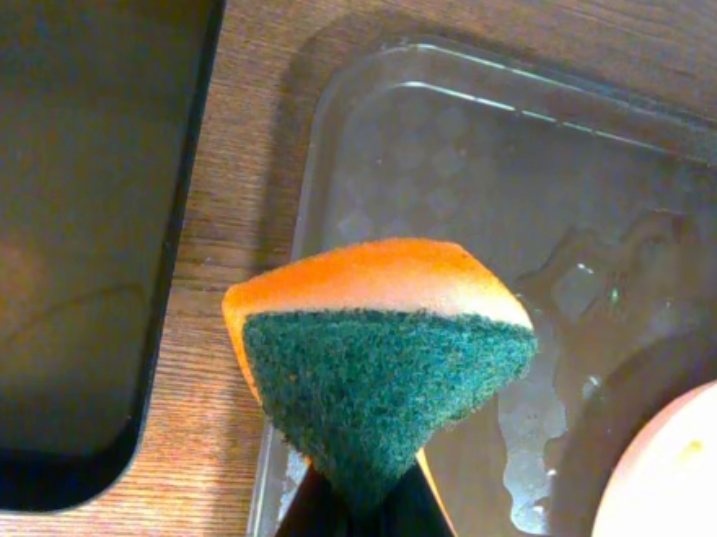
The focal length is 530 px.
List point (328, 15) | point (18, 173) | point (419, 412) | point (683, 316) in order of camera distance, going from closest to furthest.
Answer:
point (419, 412) → point (18, 173) → point (328, 15) → point (683, 316)

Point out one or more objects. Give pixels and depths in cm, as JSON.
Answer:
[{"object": "sponge", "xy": [385, 366], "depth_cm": 6.7}, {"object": "wet tray", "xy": [501, 163], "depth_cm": 23.8}, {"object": "black tray", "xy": [10, 228], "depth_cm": 18.8}]

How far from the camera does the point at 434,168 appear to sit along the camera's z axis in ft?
0.753

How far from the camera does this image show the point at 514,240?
0.238 m

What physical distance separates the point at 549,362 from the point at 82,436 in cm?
19.6

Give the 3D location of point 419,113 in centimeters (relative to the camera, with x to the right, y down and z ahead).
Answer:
(2.6, -6.7, 22.8)

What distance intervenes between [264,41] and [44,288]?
12.6 centimetres

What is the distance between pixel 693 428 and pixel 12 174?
0.309m

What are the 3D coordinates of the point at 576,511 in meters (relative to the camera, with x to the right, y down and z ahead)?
(0.102, 0.115, 0.243)

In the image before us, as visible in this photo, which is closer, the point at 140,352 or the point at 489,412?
the point at 140,352

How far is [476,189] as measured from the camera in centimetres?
23.4

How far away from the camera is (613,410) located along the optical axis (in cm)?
24.9

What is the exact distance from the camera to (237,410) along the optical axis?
20.7 cm

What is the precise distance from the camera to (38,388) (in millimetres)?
189

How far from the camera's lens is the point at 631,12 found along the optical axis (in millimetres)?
261

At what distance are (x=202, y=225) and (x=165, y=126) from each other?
40 mm

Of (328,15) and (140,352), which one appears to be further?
(328,15)

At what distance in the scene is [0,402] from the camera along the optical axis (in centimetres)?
18.6
